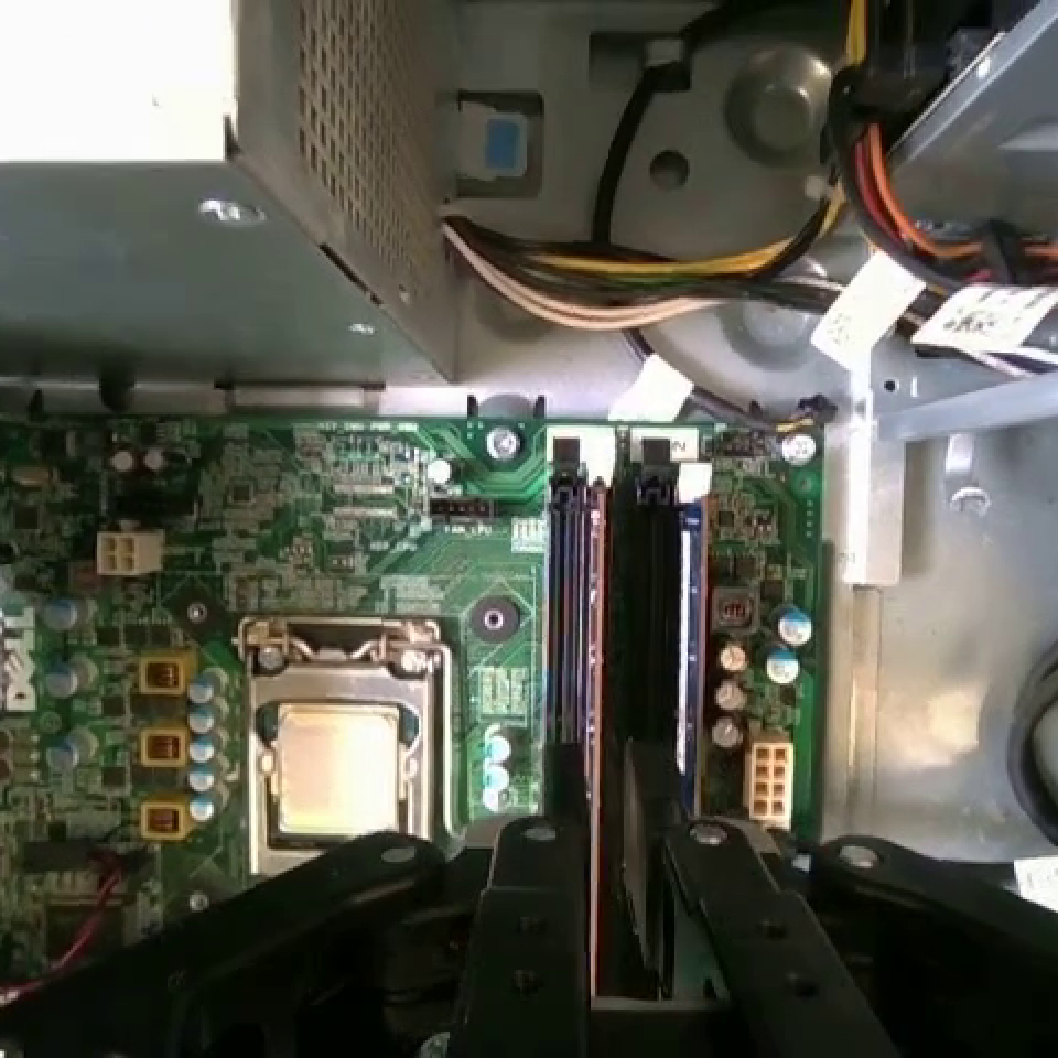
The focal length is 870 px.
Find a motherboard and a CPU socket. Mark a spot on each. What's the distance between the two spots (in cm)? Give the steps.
Motherboard: pixel (157, 660), depth ≈ 21.3 cm
CPU socket: pixel (349, 693), depth ≈ 21.5 cm
Offset in the image plane ≈ 4.8 cm
Depth offset = 21.5 - 21.3 = 0.2 cm
Distance = sqrt(offset in the image plane^2 + depth offset^2) = sqrt(4.8^2 + 0.2^2) = 4.8 cm
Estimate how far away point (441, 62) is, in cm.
19.2
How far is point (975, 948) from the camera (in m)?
0.090
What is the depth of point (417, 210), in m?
0.166
